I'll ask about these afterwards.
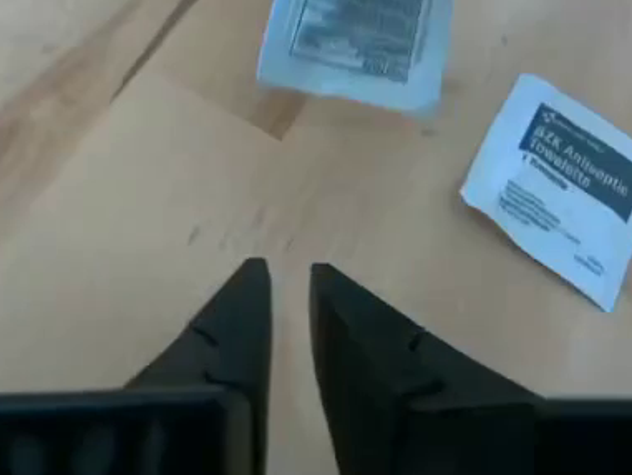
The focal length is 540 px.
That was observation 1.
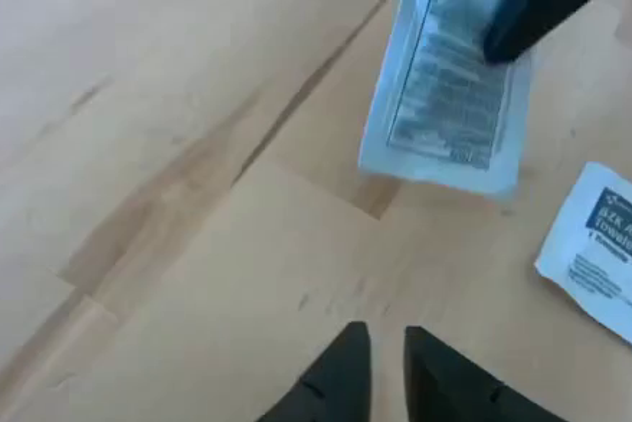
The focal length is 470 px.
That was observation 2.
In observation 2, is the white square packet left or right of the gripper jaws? right
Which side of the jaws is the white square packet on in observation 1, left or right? right
